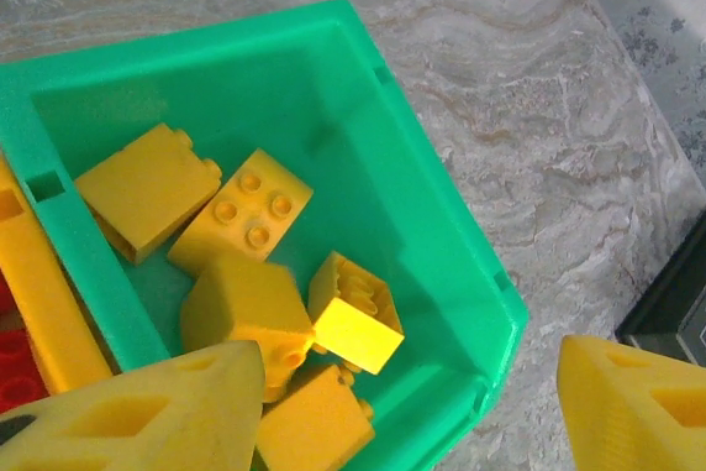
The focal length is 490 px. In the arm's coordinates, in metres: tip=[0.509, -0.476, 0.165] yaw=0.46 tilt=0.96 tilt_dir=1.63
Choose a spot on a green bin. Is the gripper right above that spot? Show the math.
Green bin: at (420, 183)
Spot straight below the gripper: (279, 376)
Gap right in the picture ≈ 0.038 m
Gap up in the picture ≈ 0.068 m
Picture right, in the arm's axes = (cos(yaw), sin(yaw)) = (cos(0.46), sin(0.46)) = (0.896, 0.444)
Picture up, in the arm's axes = (-sin(yaw), cos(yaw)) = (-0.444, 0.896)
Move = gap right × picture right + gap up × picture up = 0.038 × (0.896, 0.444) + 0.068 × (-0.444, 0.896) = (0.004, 0.078) m
New position = tip + move = (0.509, -0.476) + (0.004, 0.078) = (0.513, -0.398) m
Length of the move = √(0.004² + 0.078²) = 0.078 m
Lined up (within 0.02 m)? 0.078 ≥ 0.02, so no
